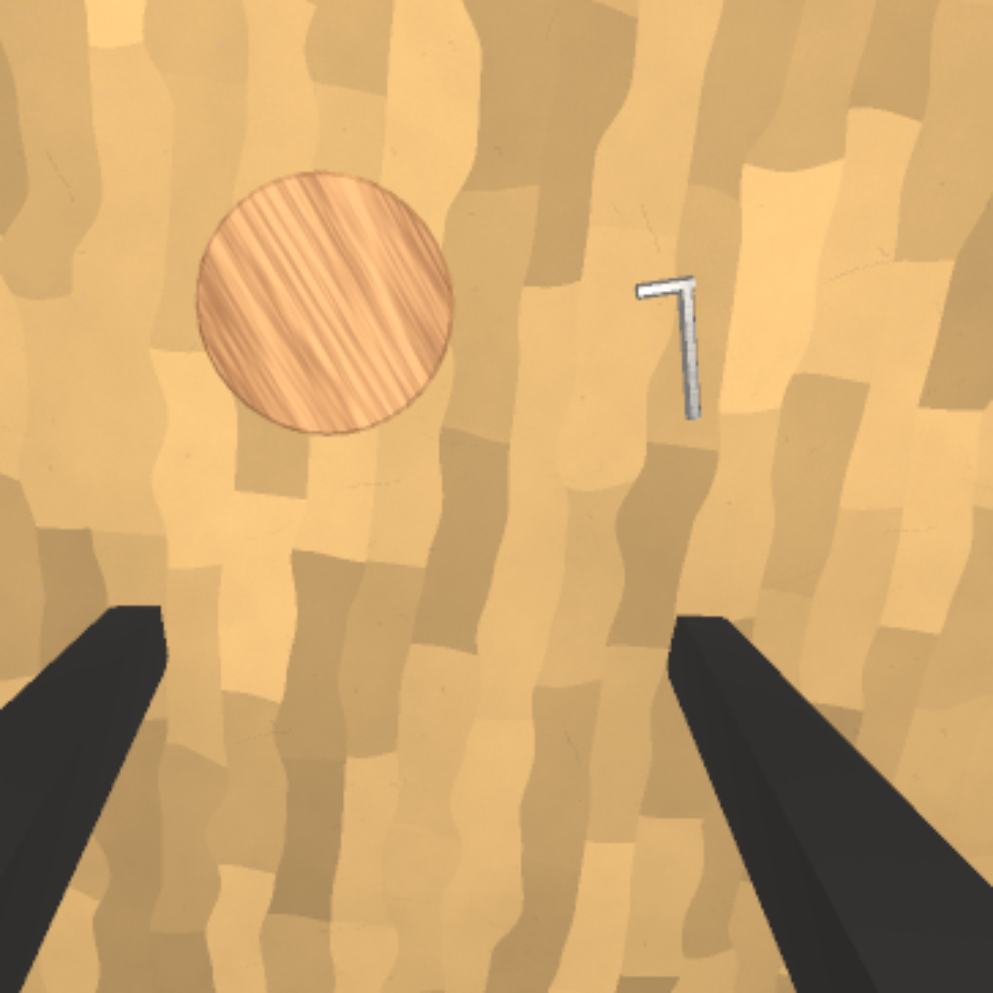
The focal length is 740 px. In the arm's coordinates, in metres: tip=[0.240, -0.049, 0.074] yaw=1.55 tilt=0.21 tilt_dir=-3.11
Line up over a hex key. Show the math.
Hex key: at (686, 334)
Spot straight below the gripper: (427, 440)
Offset right in the image ~ 0.075 m
Offset up in the image ~ 0.034 m
Image right, in the arm's axes = (cos(yaw), sin(yaw)) = (cos(1.55), sin(1.55)) = (0.021, 1.000)
Image up, in the arm's axes = (-sin(yaw), cos(yaw)) = (-1.000, 0.021)
Move = offset right * image right + offset up * image up = 0.075 * (0.021, 1.000) + 0.034 * (-1.000, 0.021) = (-0.032, 0.076) m
Target = tip + move = (0.240, -0.049) + (-0.032, 0.076) = (0.208, 0.027) m
Length of the move = sqrt((-0.032)**2 + 0.076**2) = 0.082 m
Lined up already (within 0.02 m)? 0.082 >= 0.02, so no
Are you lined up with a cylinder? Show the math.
Cylinder: at (325, 304)
Spot straight below the gripper: (427, 440)
Offset right in the image ~ -0.020 m
Offset up in the image ~ 0.043 m
Image right, in the arm's axes = (cos(yaw), sin(yaw)) = (cos(1.55), sin(1.55)) = (0.021, 1.000)
Image up, in the arm's axes = (-sin(yaw), cos(yaw)) = (-1.000, 0.021)
Move = offset right * image right + offset up * image up = -0.020 * (0.021, 1.000) + 0.043 * (-1.000, 0.021) = (-0.043, -0.019) m
Target = tip + move = (0.240, -0.049) + (-0.043, -0.019) = (0.197, -0.068) m
Length of the move = sqrt((-0.043)**2 + (-0.019)**2) = 0.047 m
Lined up (within 0.02 m)? 0.047 >= 0.02, so no
